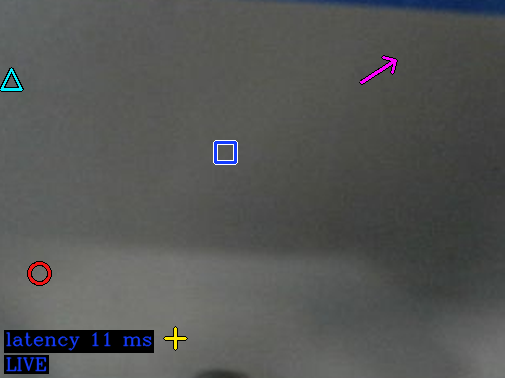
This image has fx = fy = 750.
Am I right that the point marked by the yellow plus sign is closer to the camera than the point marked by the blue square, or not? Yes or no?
no
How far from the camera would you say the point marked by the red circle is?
145 mm
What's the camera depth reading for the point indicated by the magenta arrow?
119 mm
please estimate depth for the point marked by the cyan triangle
123 mm
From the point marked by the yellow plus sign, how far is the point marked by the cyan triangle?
62 mm
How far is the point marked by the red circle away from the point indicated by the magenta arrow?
78 mm
